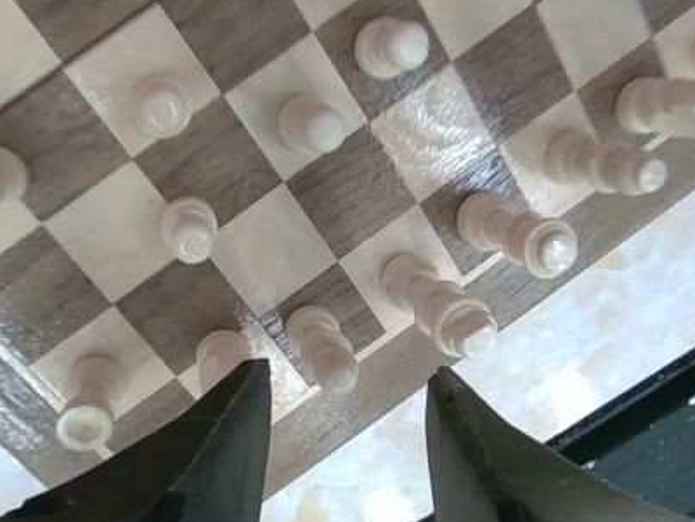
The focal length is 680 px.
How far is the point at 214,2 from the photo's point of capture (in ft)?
0.602

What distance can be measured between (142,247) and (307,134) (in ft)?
0.197

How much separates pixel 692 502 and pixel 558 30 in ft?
0.732

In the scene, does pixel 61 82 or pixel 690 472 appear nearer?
pixel 61 82

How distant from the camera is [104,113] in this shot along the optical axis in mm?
183

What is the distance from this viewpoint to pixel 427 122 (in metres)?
0.206

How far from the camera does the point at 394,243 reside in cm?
21.4

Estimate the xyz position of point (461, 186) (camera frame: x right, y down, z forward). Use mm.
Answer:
(36, -23, 214)

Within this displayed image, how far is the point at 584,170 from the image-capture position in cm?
20.5

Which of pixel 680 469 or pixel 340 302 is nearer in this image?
pixel 340 302

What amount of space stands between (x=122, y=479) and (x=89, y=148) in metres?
0.124

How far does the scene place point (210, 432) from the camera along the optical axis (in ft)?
0.328

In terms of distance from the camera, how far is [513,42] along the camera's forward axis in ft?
0.680

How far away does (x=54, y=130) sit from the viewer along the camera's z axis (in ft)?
0.593

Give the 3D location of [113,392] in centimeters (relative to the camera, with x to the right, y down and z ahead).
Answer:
(-6.8, 3.8, 19.3)

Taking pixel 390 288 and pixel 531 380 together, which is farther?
pixel 531 380

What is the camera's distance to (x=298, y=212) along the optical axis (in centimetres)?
20.3

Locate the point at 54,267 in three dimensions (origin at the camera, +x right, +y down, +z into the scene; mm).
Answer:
(-83, 2, 189)

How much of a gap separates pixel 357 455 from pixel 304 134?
13.7 cm

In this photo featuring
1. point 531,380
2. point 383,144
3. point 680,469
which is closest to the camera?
point 383,144

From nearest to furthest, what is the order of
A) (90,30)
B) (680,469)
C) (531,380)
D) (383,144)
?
(90,30) < (383,144) < (531,380) < (680,469)

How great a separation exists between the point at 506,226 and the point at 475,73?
0.165ft

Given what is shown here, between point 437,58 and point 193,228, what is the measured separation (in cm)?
8.9
